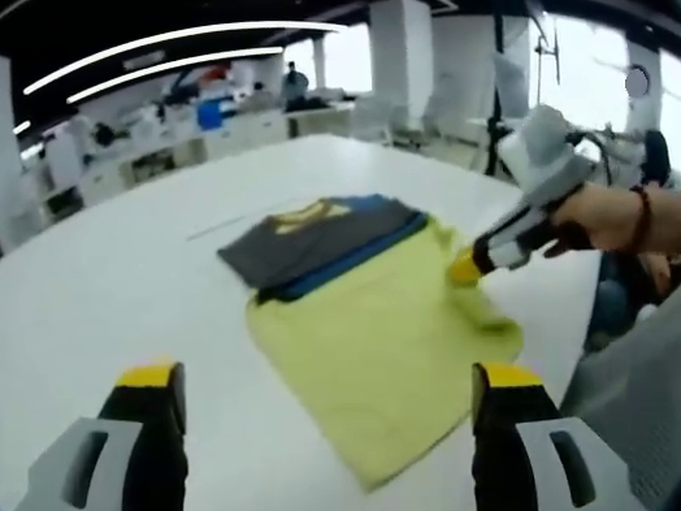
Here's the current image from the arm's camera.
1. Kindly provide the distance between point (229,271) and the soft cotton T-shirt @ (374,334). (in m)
About 0.22 meters apart.
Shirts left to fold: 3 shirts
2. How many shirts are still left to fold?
There are 3 shirts left to fold.
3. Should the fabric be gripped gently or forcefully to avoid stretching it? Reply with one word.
Gently
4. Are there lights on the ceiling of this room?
Yes, there are.
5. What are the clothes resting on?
The clothes are resting on a large white table.
